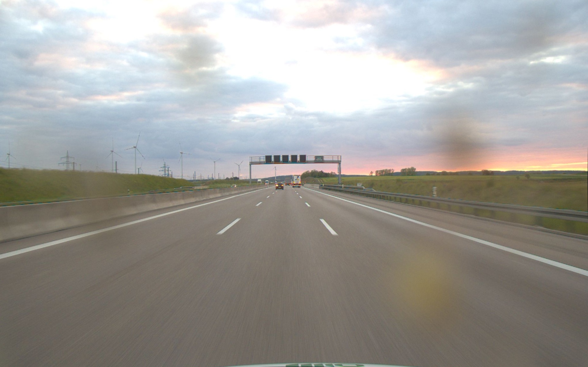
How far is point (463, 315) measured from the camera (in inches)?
227

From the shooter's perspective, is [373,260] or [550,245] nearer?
[373,260]

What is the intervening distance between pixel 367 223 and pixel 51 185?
5549 centimetres

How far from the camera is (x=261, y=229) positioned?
16008mm

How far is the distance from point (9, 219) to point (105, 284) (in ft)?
22.0

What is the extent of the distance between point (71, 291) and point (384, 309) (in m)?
4.26

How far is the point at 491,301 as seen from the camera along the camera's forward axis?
21.2 ft

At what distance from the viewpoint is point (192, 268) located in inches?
343

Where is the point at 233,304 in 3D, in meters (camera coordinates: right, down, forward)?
(-0.83, 1.49, 6.24)

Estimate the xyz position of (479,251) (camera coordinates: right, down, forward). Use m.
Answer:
(4.15, 1.55, 11.35)

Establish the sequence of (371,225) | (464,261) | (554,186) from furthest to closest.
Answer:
(554,186), (371,225), (464,261)

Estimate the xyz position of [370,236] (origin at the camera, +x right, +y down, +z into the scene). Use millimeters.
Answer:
(2037, 1539, 14124)

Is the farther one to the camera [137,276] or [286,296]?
[137,276]

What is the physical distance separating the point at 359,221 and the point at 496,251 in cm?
853

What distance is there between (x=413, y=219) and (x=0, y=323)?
17893mm

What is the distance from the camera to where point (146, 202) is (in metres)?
24.3

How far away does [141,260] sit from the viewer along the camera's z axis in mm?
9564

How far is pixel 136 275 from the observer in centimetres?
800

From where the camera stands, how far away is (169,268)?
8.64 m

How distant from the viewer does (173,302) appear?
6.25m

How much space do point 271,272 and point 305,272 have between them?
57 cm

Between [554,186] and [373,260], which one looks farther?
[554,186]

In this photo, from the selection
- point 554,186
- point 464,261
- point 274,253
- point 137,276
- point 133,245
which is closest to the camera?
point 137,276
